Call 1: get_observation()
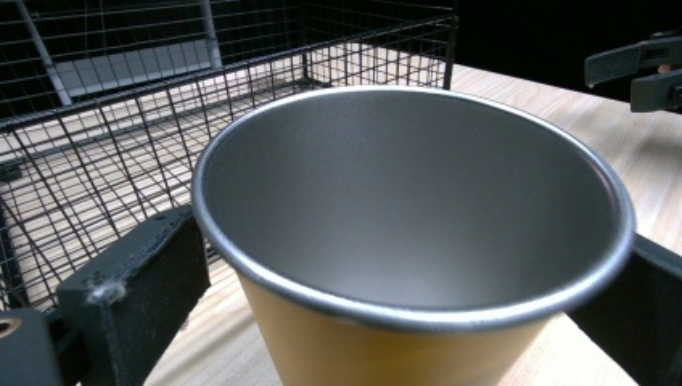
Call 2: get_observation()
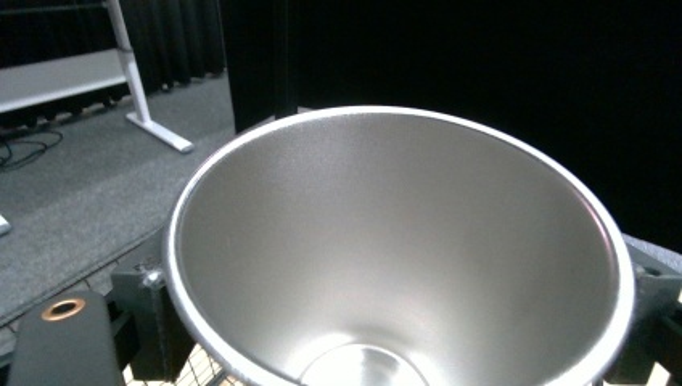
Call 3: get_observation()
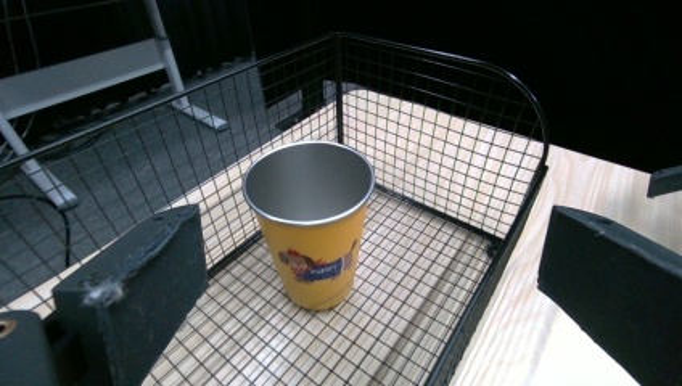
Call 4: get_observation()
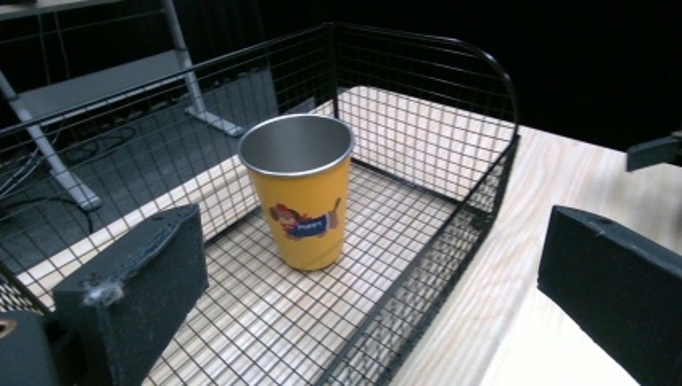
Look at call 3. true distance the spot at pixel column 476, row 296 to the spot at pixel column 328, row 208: 6 inches.
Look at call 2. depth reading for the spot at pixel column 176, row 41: 84 inches.
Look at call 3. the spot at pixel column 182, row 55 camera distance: 87 inches.
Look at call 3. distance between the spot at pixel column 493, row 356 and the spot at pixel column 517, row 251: 4 inches.
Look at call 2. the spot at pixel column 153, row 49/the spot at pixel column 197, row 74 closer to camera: The spot at pixel column 153, row 49.
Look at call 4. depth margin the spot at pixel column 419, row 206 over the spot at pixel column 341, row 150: 4 inches.
